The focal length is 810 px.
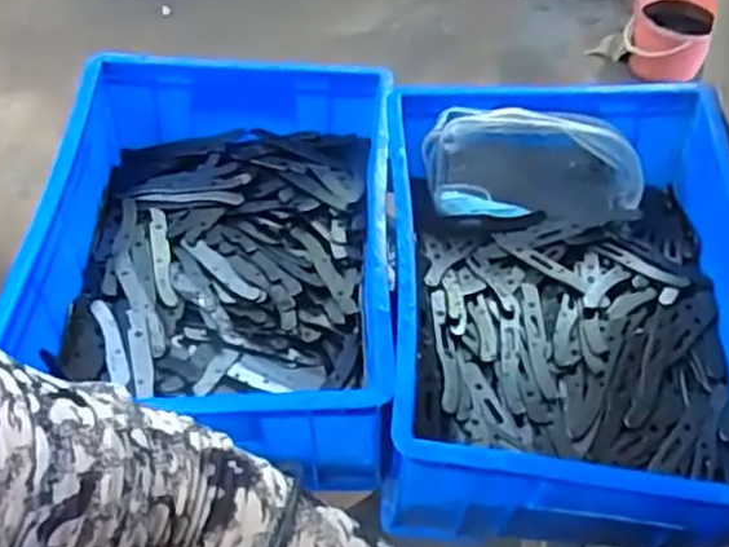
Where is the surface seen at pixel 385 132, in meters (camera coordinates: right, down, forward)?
(0.020, -0.131, 0.753)

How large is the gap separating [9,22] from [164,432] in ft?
6.792

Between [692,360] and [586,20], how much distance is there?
164.3 cm

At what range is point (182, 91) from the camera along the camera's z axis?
0.825 meters

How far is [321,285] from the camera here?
742mm

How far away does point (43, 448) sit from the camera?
0.252 metres

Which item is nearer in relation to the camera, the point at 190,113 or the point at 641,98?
the point at 641,98

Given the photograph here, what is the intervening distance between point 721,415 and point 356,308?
31.5cm

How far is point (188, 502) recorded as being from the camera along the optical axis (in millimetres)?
298

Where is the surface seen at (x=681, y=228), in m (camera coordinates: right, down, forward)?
(0.314, -0.045, 0.804)

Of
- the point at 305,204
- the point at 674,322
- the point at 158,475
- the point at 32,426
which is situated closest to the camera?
the point at 32,426

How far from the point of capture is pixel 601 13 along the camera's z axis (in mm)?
2112

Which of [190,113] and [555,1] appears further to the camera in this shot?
[555,1]

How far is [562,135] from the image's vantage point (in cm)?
77.9

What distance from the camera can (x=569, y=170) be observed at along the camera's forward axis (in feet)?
2.657

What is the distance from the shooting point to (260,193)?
0.813 m

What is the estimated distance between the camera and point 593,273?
741mm

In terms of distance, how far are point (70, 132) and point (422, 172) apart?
1.121ft

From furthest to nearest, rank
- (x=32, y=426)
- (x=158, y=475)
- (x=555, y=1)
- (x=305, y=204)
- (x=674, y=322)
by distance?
(x=555, y=1) → (x=305, y=204) → (x=674, y=322) → (x=158, y=475) → (x=32, y=426)

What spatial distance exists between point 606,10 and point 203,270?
1722mm

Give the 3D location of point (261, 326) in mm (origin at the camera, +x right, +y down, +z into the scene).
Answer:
(-91, 47, 714)

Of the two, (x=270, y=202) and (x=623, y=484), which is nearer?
(x=623, y=484)

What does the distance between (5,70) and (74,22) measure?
0.211 m
